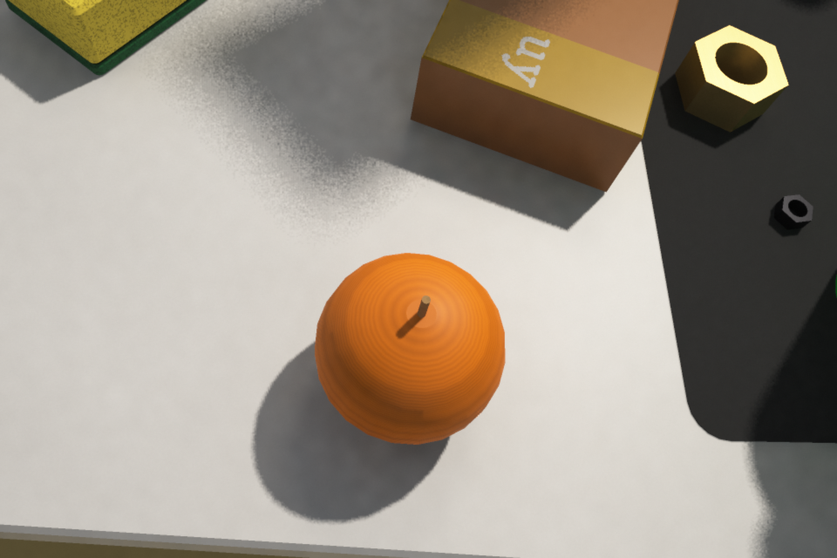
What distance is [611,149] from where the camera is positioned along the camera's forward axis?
0.911 feet

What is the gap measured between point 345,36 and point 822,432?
25.3cm

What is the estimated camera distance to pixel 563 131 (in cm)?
27.8

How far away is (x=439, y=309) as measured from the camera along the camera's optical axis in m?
0.21

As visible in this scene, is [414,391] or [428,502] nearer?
[414,391]

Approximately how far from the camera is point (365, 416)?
211 millimetres

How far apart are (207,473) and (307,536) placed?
0.04 meters

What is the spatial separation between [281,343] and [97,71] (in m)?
0.14

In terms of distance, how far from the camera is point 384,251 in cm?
27.7

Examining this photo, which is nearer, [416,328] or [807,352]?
[416,328]

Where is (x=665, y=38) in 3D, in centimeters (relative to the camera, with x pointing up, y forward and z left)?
(9.7, 29.0, -10.0)

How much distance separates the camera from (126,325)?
0.25 meters

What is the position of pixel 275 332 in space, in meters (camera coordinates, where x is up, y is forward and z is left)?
(-0.019, 0.257, 0.052)

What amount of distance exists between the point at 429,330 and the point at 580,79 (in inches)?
5.10

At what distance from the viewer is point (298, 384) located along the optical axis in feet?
0.82

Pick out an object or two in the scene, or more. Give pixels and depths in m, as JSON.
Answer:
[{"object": "nut", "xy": [798, 207], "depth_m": 0.307}]

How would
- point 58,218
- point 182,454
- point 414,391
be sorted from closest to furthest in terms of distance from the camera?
1. point 414,391
2. point 182,454
3. point 58,218

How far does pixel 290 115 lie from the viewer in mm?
299
